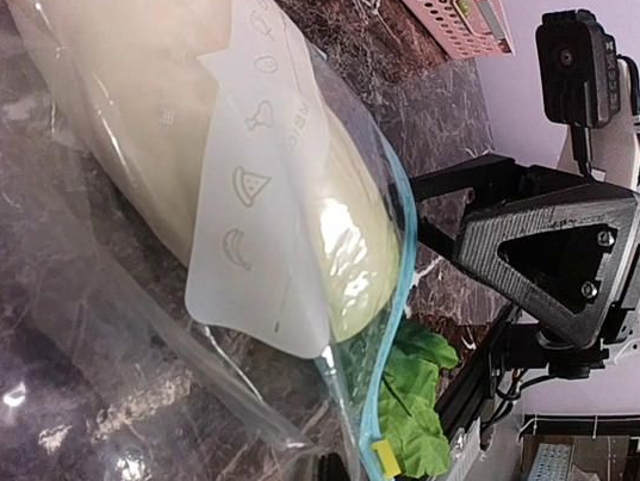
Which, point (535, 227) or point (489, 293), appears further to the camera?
point (489, 293)

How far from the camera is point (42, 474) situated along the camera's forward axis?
8.5 cm

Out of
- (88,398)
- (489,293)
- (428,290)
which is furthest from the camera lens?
(489,293)

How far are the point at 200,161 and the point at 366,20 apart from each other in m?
0.263

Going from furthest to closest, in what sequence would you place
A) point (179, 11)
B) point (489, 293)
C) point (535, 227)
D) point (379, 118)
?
1. point (489, 293)
2. point (379, 118)
3. point (535, 227)
4. point (179, 11)

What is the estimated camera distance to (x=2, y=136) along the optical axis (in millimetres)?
89

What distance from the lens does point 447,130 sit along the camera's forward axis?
1.338 ft

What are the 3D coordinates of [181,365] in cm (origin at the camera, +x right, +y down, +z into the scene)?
(-4.8, 4.3, 13.2)

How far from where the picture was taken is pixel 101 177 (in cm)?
11.6

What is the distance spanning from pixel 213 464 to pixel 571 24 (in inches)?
9.33

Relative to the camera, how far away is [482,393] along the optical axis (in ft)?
1.440

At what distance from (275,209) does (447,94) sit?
1.348ft

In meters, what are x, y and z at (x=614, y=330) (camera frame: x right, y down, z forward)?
(0.128, 0.037, 0.142)

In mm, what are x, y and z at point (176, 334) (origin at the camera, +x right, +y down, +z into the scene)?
(-49, 32, 133)

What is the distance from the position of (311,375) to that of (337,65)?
7.17 inches

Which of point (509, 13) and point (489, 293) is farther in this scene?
point (509, 13)

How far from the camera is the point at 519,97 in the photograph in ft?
2.135

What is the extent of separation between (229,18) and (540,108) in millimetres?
715

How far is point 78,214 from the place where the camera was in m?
0.108

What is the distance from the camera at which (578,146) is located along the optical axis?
0.168 meters

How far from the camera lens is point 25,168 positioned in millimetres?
95

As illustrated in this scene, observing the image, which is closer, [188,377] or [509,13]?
[188,377]

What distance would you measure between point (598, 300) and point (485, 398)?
364 millimetres
